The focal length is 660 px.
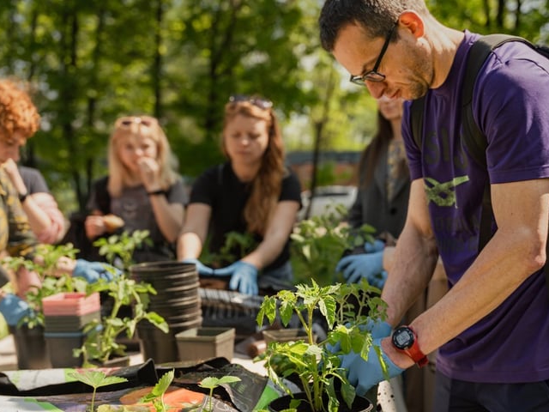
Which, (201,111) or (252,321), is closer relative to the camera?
(252,321)

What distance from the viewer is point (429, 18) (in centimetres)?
152

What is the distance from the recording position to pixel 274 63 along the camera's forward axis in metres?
8.47

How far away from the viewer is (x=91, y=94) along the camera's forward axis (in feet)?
29.5

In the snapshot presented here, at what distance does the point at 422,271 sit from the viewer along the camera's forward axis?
73.0 inches

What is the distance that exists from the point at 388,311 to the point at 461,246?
27cm

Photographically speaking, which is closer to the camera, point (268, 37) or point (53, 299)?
point (53, 299)

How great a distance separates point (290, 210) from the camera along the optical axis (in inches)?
127

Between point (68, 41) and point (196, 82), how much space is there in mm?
2019

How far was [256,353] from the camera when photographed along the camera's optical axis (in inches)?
86.3

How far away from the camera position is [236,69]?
903cm

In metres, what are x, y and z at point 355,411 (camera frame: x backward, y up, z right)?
(-1.30, -0.40, 0.16)

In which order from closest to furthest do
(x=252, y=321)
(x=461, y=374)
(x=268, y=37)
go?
(x=461, y=374) < (x=252, y=321) < (x=268, y=37)

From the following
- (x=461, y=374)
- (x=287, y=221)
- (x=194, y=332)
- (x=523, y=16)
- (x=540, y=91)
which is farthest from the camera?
(x=523, y=16)

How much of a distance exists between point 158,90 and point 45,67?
151 cm

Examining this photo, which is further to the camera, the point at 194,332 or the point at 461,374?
the point at 194,332

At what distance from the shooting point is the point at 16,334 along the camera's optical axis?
88.9 inches

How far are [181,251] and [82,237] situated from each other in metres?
0.95

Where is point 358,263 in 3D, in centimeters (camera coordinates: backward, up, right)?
(-265, -23, 34)

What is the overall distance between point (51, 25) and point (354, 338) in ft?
31.6

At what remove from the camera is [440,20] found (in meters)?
6.49

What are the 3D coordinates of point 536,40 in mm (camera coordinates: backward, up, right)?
(-6283, 1579, 2507)

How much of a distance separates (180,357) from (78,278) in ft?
1.51
